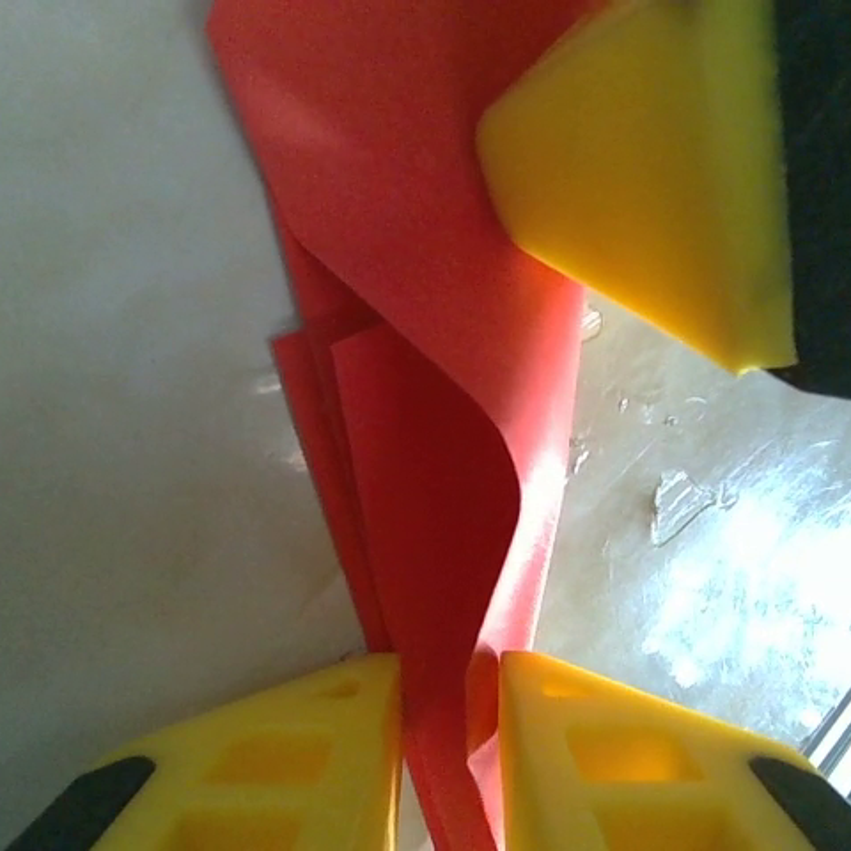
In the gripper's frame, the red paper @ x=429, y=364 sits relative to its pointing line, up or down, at 43 mm up.
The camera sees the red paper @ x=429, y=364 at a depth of 81 mm.
